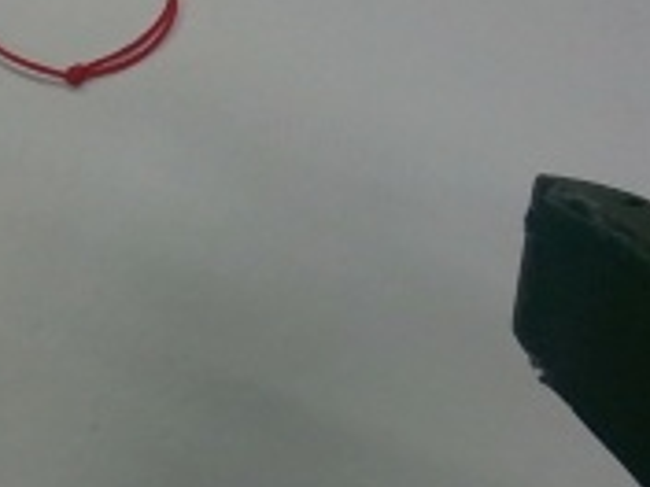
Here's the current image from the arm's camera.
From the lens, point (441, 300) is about 178 mm away.
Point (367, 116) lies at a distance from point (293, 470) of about 80 mm.
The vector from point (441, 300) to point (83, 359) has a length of 75 mm.
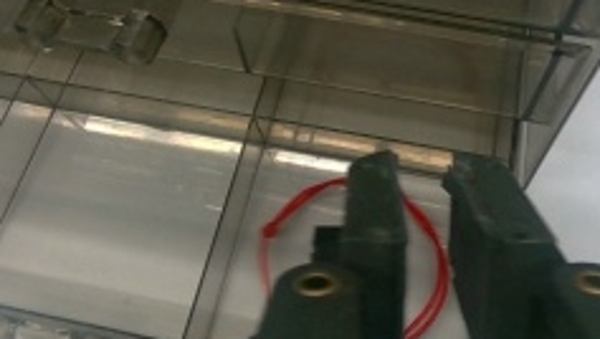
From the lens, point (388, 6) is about 110 mm away.
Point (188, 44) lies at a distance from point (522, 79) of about 82 mm.
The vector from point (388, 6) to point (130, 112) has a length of 110 mm.
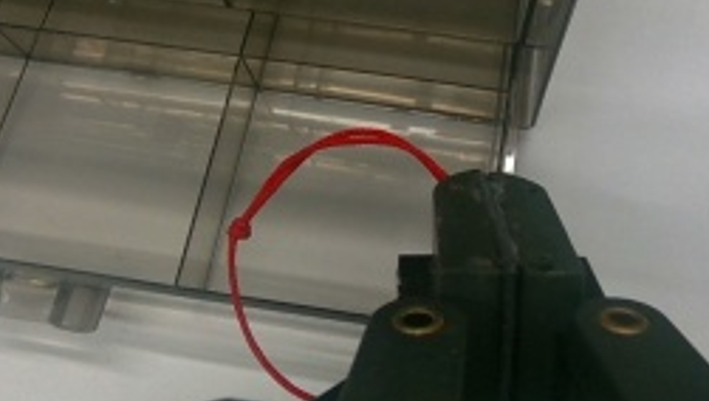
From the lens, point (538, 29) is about 132 mm away.
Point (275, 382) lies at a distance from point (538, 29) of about 107 mm.
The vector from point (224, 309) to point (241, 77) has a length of 70 mm.
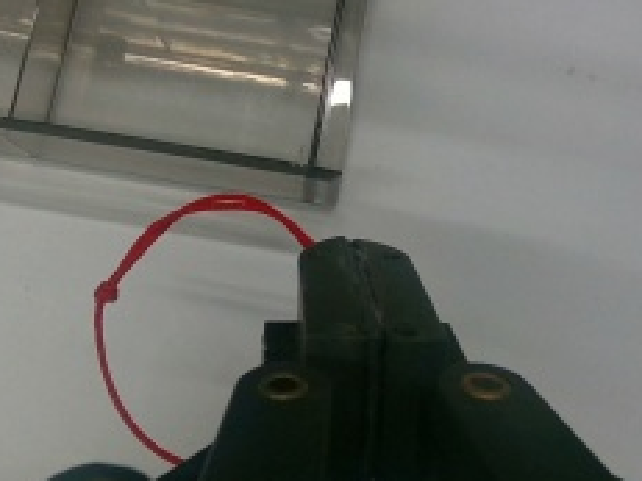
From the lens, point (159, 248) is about 152 mm away.
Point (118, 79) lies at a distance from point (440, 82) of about 86 mm.
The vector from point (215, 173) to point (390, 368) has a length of 77 mm.
